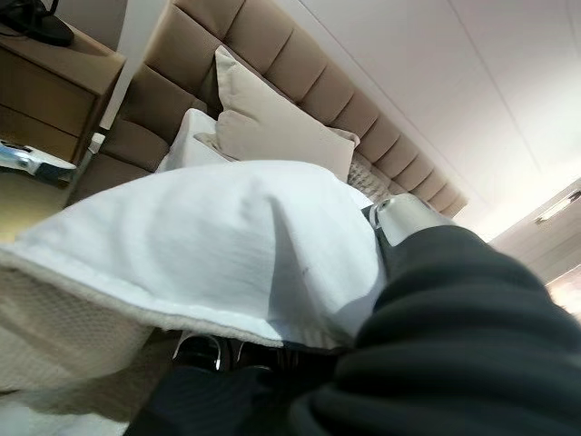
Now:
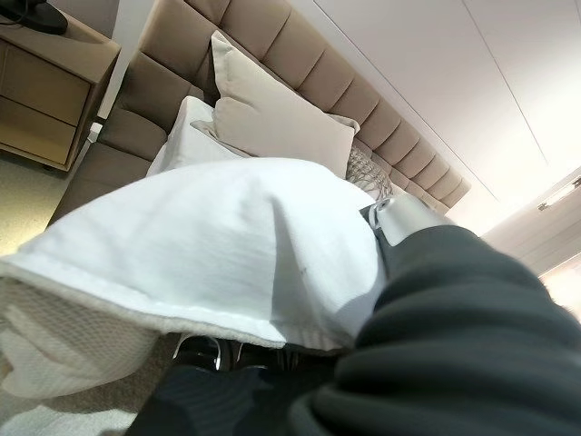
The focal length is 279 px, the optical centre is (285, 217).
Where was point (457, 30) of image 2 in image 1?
[454, 48]
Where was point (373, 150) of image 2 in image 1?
[373, 163]
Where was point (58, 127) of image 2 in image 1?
[60, 137]
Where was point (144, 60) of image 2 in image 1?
[148, 73]
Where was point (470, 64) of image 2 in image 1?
[468, 81]
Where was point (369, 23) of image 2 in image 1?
[369, 40]
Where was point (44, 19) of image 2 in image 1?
[50, 31]
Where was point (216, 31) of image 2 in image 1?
[220, 46]
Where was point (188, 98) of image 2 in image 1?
[191, 111]
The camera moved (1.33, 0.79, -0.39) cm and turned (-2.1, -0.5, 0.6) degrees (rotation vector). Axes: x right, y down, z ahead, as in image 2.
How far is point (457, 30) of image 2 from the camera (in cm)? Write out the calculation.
Match in image 1: (454, 48)
Lens distortion: small
Corrected for the turn = (454, 48) rotated by (2.1, 0.5, -0.6) degrees = (460, 31)
Parallax in x = 460 - 457 = 3 px, too small to triangulate
Estimated depth ≈ 127.4 cm
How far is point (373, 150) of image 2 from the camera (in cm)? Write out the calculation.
Match in image 1: (373, 163)
Lens distortion: small
Corrected for the turn = (373, 163) rotated by (2.1, 0.5, -0.6) degrees = (376, 151)
Parallax in x = 376 - 373 = 3 px, too small to triangulate
Estimated depth ≈ 150.6 cm
